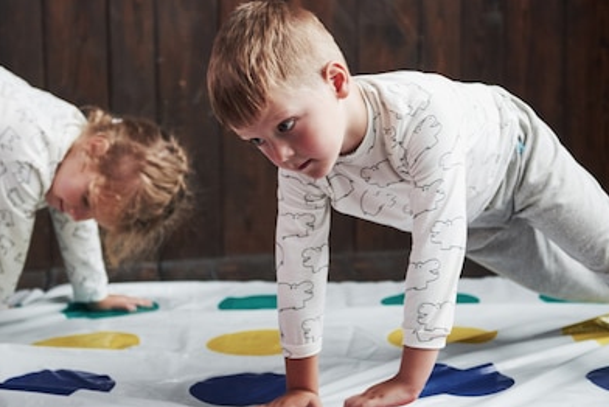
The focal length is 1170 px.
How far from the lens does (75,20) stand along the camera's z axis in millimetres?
2426

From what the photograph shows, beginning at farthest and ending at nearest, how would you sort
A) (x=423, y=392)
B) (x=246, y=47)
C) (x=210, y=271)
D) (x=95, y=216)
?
(x=210, y=271) → (x=95, y=216) → (x=423, y=392) → (x=246, y=47)

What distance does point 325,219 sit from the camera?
1.41 metres

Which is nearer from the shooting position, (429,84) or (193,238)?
(429,84)

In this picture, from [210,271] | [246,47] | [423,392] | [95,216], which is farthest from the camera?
[210,271]

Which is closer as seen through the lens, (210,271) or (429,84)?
(429,84)

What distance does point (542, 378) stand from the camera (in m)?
1.50

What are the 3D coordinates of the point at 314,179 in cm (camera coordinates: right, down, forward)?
(1, -3, 137)

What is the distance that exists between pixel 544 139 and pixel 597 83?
1.15 metres

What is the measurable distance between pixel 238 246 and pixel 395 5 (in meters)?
0.62

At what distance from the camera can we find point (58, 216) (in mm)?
2023

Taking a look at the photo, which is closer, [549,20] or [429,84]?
[429,84]

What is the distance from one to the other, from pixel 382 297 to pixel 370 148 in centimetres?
75

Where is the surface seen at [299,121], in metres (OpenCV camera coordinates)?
(-0.01, -0.09, 1.25)

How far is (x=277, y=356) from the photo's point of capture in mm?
1679

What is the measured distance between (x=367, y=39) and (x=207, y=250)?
574 millimetres

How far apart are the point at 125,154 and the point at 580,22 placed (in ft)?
4.05

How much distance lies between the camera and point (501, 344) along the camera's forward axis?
1698mm

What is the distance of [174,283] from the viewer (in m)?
2.19

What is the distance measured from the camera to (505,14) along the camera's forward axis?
2562 millimetres

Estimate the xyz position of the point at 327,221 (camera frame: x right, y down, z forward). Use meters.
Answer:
(0.03, 0.02, 1.41)

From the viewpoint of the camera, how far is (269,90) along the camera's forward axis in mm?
1222

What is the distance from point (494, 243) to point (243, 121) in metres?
0.54
